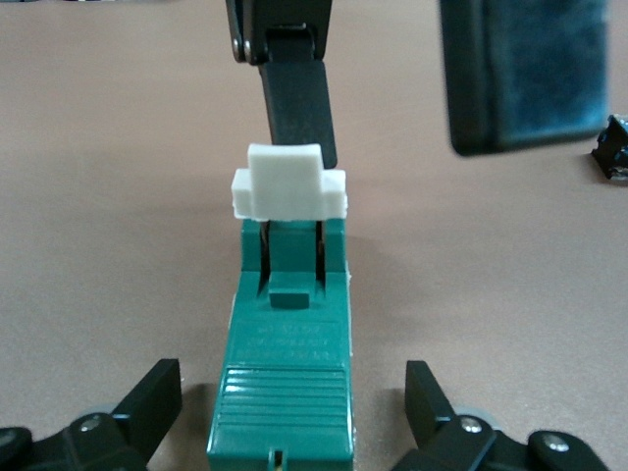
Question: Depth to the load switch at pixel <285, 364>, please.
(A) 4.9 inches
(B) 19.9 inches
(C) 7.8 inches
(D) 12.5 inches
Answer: (A)

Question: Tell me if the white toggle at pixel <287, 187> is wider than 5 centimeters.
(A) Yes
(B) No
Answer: (B)

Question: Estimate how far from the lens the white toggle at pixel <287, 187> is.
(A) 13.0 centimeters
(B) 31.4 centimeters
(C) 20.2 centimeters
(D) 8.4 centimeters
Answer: (A)

